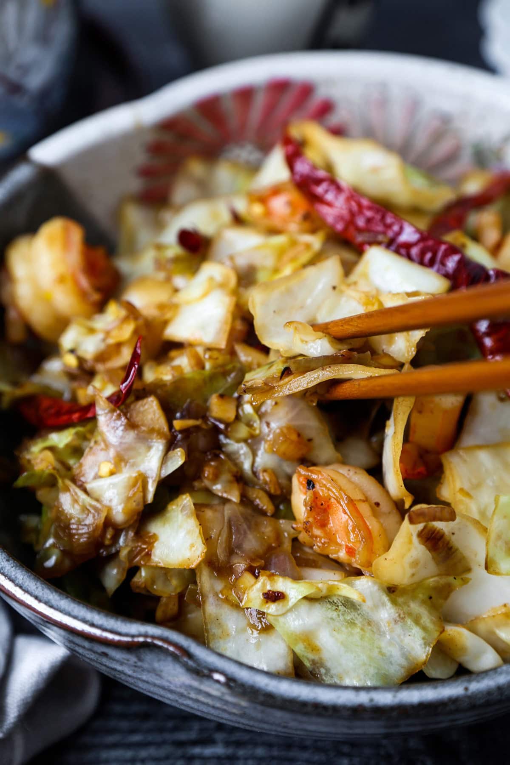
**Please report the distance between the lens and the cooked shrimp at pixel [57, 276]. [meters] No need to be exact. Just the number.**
0.34

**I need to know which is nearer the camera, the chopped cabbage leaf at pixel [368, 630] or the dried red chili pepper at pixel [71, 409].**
chopped cabbage leaf

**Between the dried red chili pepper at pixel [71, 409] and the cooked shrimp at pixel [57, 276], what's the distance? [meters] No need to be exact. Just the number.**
0.05

